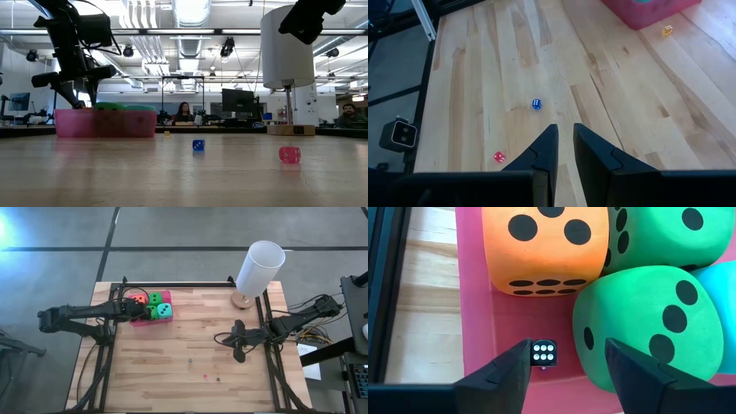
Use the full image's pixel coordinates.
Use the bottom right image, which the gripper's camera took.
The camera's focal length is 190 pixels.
Q1. The tiny black die seen at (x=544, y=353) sits on which side of the fingers, left or right?
A1. Left

